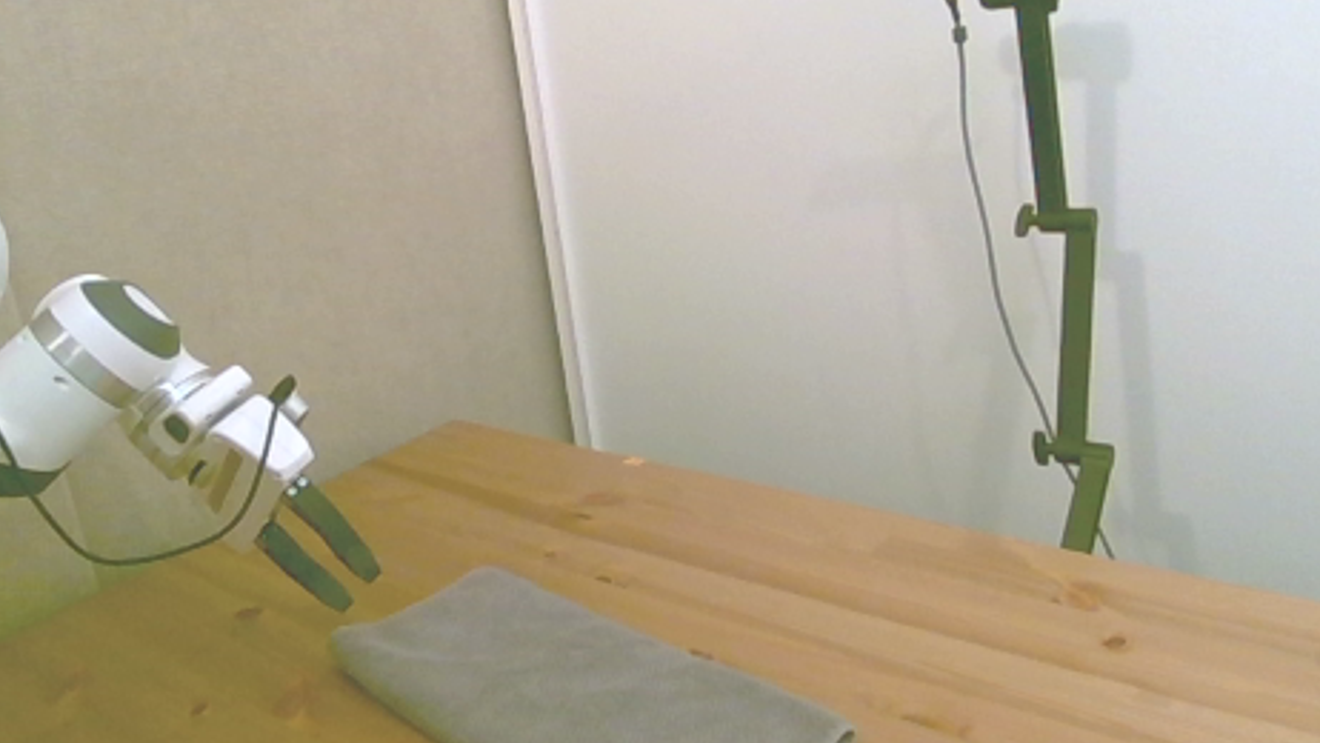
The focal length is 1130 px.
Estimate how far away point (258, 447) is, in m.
0.865
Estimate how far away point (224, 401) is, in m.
0.885
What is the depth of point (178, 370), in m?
0.925
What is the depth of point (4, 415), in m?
0.811
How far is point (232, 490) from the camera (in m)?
0.933
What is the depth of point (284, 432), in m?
0.879
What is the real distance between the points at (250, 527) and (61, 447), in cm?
17.7
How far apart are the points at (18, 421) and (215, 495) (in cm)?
19.3
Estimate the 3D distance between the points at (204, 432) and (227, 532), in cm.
15.0
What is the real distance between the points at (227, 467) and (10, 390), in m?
0.175
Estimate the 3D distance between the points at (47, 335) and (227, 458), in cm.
16.8
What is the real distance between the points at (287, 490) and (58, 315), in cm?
21.4
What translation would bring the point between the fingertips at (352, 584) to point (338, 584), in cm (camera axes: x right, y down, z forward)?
-2.1, 0.9, 3.5
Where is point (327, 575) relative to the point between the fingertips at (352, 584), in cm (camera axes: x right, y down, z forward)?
-3.1, 0.1, 3.5
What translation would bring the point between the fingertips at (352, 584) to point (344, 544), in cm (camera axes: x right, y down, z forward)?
0.3, -4.2, -4.0
